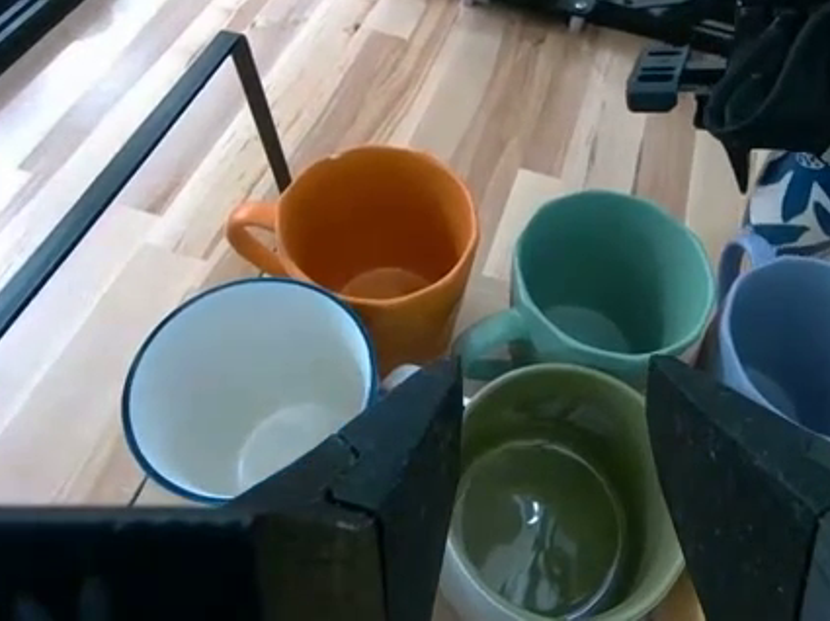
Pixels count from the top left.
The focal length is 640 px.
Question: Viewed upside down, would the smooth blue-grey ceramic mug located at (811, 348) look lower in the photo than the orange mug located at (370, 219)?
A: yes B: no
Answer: B

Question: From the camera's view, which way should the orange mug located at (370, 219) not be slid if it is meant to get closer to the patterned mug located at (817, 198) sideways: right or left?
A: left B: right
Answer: A

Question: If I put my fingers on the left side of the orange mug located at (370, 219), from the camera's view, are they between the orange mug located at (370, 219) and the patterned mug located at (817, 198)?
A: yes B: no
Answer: B

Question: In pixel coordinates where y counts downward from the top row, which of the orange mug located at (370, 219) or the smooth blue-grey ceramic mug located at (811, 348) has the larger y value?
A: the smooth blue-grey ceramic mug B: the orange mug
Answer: A

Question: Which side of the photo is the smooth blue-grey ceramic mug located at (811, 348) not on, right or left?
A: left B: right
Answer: A

